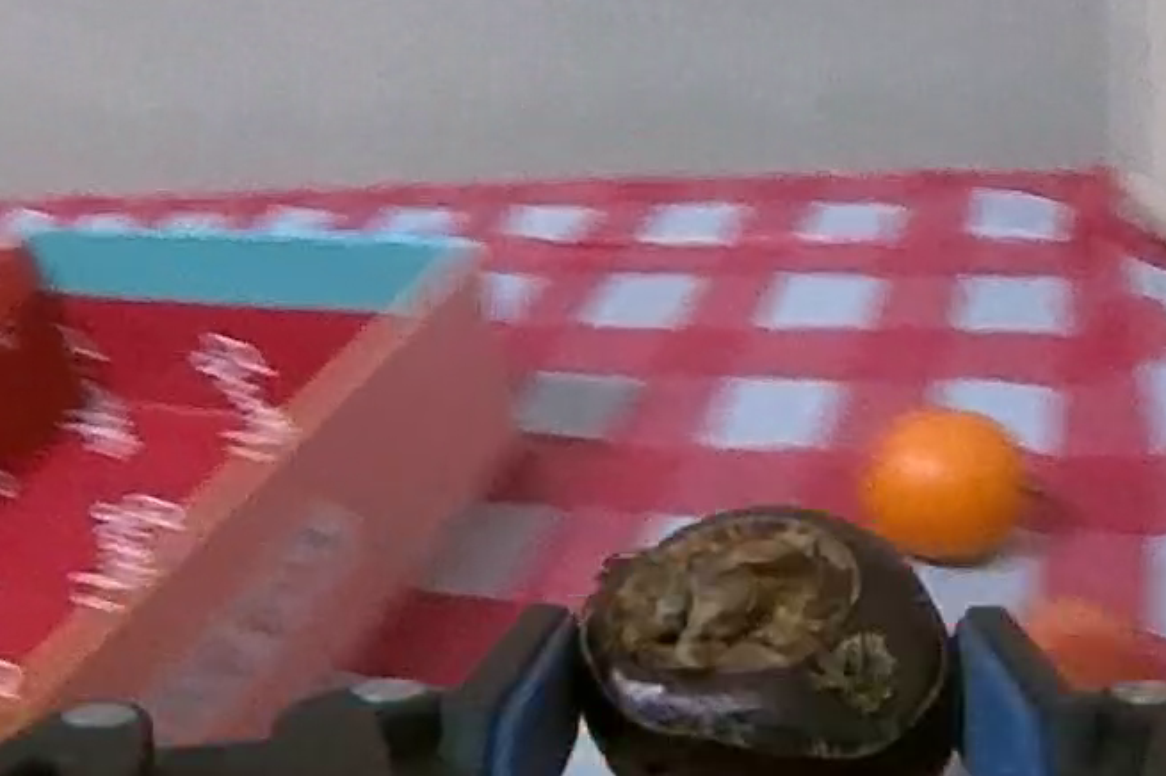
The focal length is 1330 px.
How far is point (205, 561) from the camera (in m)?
0.21
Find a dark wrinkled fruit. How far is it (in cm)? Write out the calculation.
Pixel: (766, 659)
Endpoints: (583, 670), (951, 670)
Span in the image = 951 − 583 = 368 px
True span ≈ 3.5 cm
Depth = focal length × true span / span in the image = 1330 × 3.5 / 368 = 12.6 cm
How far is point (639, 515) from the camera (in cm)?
29.8
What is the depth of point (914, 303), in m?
0.37
